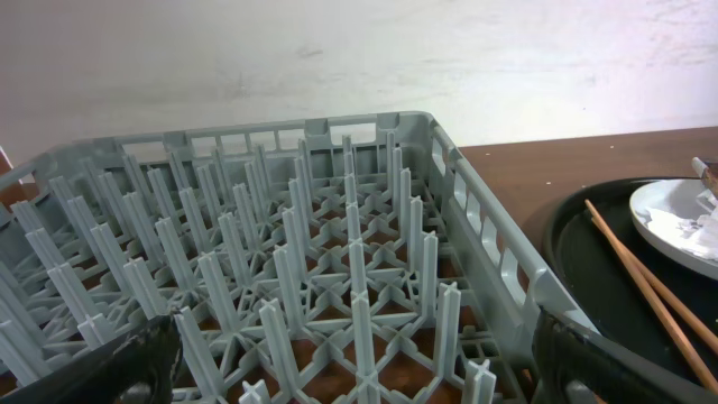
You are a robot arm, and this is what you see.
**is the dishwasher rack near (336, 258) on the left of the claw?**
yes

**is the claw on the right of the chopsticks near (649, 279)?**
no

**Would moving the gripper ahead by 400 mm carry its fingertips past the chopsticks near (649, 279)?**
yes

